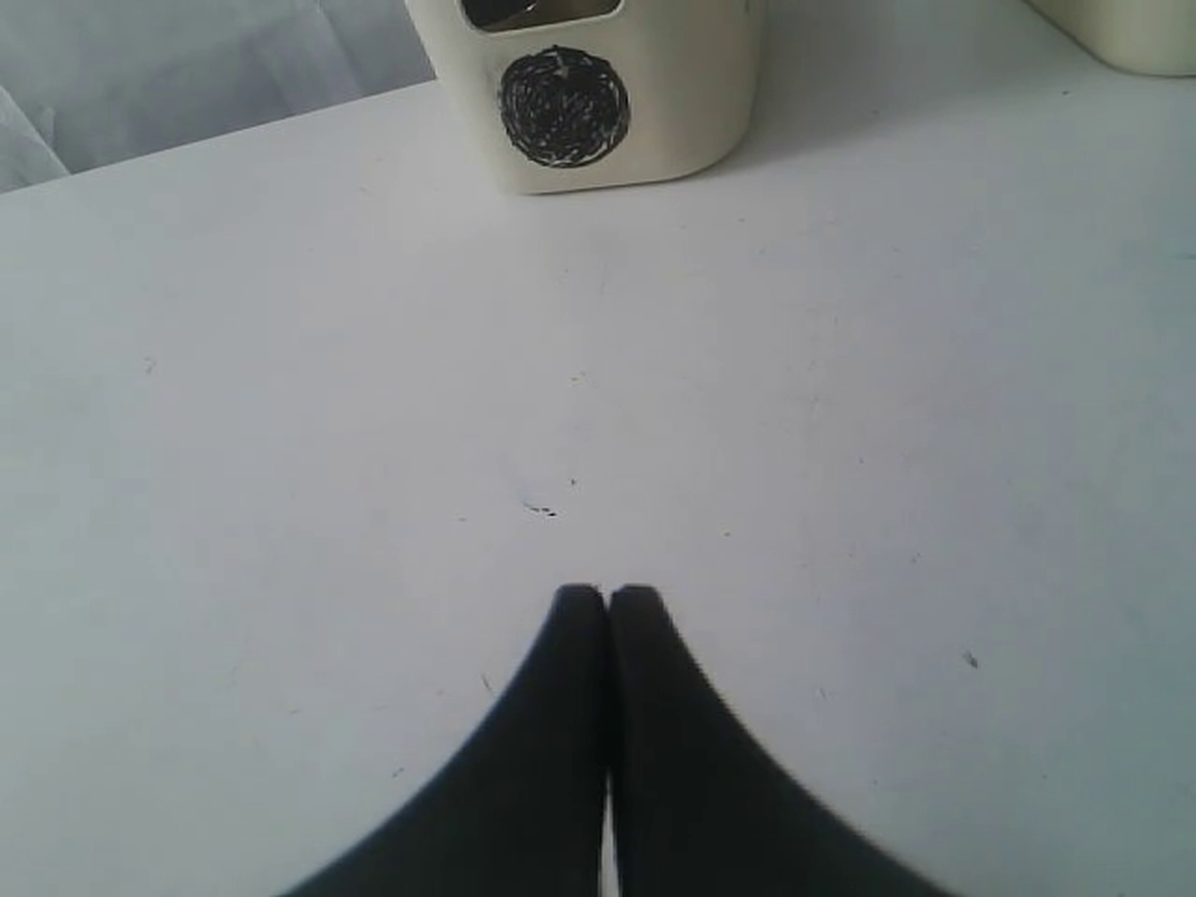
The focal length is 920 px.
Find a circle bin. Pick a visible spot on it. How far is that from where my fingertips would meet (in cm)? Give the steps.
Where the fingertips would meet: at (607, 652), depth ≈ 12.0 cm
Circle bin: at (580, 94), depth ≈ 45.1 cm
Ahead = object depth - fingertip depth = 45.1 - 12.0 = 33.1 cm
Right of the fingertips ≈ -0.9 cm
Down from the fingertips ≈ -18.5 cm
Distance = √(ahead² + right² + down²) = √(33.1² + (-0.9)² + (-18.5)²) = 37.9 cm
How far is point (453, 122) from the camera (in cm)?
61.7
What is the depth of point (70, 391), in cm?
47.0
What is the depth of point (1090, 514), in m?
0.27
